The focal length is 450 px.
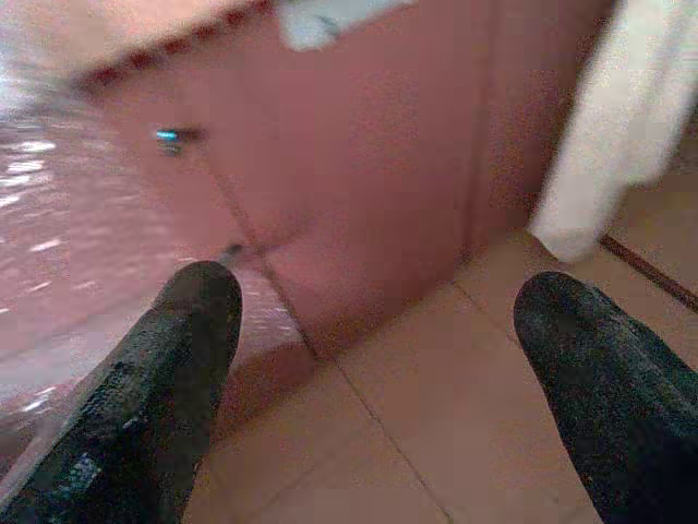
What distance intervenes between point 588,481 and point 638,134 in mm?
675

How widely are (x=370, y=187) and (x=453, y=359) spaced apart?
1.421 feet

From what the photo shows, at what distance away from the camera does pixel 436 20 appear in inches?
16.78

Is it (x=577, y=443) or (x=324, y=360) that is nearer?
(x=577, y=443)

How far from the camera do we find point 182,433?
6.8 centimetres

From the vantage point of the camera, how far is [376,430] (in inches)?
31.95

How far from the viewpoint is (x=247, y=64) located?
13.89 inches

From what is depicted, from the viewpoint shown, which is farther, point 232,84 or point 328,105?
point 328,105

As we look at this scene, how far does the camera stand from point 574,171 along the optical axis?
2.222 feet

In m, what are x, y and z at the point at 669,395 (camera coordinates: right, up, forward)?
(0.045, -0.019, 0.062)

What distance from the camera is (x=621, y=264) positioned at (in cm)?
85.5

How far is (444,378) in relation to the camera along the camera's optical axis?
0.828m

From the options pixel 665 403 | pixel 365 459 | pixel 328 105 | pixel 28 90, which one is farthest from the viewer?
pixel 365 459

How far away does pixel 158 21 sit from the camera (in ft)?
0.806

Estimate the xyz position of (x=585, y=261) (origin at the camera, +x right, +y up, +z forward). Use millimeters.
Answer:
(465, -1, 869)

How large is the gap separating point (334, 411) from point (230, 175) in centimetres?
56.1

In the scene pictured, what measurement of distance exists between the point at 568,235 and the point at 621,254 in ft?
0.422

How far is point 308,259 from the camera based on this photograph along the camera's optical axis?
1.950ft

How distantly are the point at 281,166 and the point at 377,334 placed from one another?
515mm

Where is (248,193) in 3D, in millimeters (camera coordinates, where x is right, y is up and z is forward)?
(-107, 70, 456)

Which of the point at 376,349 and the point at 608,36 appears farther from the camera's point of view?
the point at 376,349

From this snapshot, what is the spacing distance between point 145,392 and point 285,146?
402mm

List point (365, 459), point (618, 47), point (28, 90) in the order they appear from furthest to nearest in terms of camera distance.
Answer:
point (365, 459), point (618, 47), point (28, 90)
